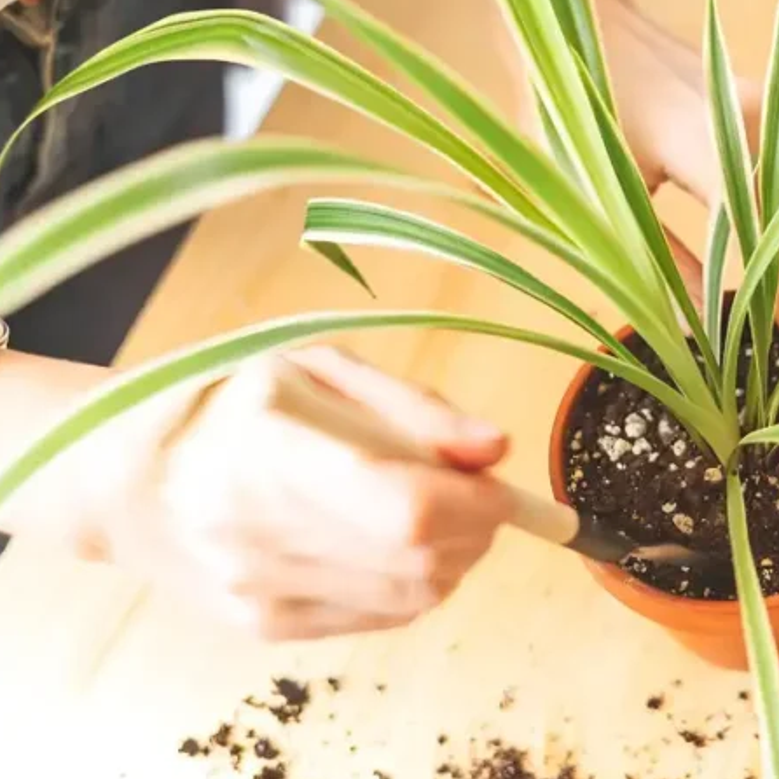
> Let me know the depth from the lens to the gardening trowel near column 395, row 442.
Approximately 68.4 cm.
